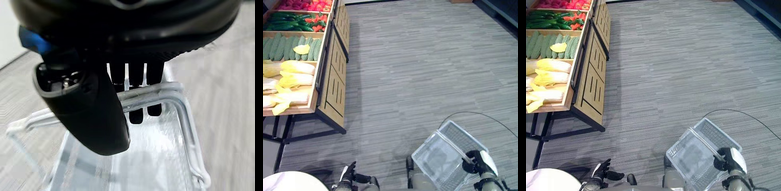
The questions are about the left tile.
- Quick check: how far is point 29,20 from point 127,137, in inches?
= 3.4
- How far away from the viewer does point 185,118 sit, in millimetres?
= 123
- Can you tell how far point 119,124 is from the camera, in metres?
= 0.082
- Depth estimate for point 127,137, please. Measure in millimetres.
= 94
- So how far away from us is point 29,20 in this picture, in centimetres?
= 4.7
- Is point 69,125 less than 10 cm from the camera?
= yes
